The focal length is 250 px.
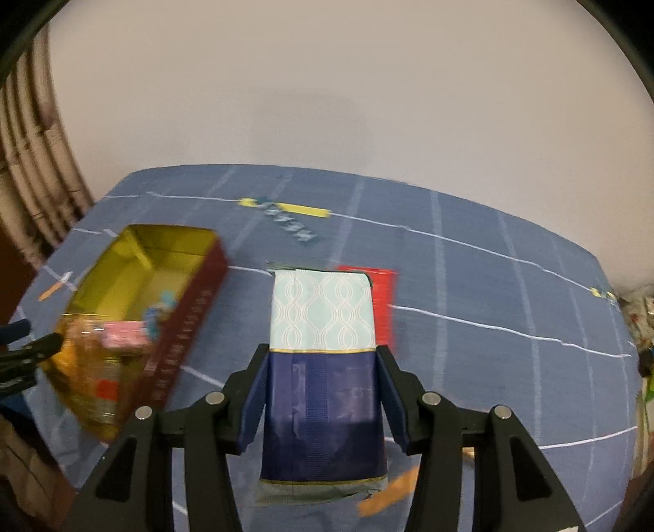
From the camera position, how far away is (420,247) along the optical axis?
0.973 feet

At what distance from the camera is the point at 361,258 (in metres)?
0.286

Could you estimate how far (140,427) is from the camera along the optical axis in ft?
0.177

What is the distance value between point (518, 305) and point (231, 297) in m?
0.333

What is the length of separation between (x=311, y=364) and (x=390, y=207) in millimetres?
300

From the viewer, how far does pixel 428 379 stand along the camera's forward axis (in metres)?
0.196

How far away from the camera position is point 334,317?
120mm

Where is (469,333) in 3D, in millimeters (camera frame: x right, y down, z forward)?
(149, 52, 221)

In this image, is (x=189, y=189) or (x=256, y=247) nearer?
(x=256, y=247)

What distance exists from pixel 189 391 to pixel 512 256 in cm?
43.0

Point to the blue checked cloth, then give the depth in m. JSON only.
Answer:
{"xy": [491, 327], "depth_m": 0.223}

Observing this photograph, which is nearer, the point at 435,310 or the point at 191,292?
the point at 191,292

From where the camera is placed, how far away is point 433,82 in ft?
0.827

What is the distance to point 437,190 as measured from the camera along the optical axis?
14.91 inches

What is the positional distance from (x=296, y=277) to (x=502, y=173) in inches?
15.69

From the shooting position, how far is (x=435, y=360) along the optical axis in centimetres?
20.6

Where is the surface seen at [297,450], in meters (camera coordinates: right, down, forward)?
(-0.010, 0.065, 0.082)

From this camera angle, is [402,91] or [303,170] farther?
[303,170]

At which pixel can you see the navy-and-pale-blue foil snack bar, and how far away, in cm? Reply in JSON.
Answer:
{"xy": [323, 368], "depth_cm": 10.4}
